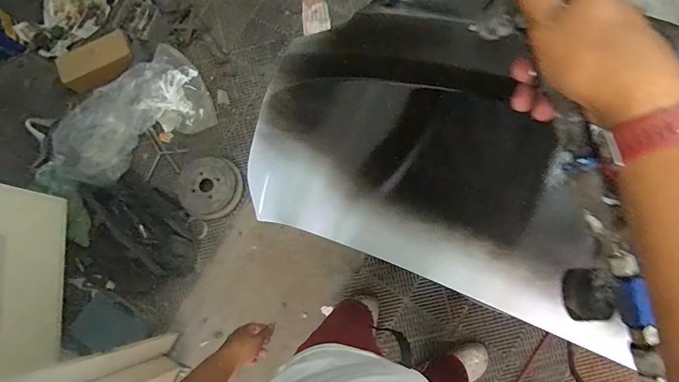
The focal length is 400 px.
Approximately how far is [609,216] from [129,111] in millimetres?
1674

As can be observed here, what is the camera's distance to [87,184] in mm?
1521

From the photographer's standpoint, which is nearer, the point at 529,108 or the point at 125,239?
the point at 529,108

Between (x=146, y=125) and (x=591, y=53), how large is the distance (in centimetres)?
164.1

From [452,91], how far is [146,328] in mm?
1385

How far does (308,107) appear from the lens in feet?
2.083

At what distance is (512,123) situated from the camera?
1.896ft

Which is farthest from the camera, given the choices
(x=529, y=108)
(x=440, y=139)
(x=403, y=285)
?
(x=403, y=285)

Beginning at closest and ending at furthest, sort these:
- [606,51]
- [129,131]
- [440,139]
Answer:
[606,51]
[440,139]
[129,131]

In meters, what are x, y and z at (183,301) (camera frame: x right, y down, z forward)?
(-0.565, 0.407, 1.517)

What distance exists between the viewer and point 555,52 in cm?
24.7

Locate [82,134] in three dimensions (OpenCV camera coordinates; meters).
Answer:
(-0.907, -0.201, 1.511)

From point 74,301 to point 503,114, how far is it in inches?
60.46

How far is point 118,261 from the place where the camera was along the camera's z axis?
150.9 cm

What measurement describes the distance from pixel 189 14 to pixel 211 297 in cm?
115.5

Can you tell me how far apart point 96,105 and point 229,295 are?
0.838 m

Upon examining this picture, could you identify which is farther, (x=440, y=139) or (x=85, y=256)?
(x=85, y=256)

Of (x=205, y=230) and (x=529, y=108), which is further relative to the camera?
(x=205, y=230)

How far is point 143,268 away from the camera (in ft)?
4.977

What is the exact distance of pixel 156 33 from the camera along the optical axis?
173.5 centimetres

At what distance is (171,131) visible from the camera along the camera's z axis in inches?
64.71

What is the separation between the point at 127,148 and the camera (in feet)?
5.196

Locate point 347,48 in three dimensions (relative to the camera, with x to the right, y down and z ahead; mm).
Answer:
(13, -207, 589)
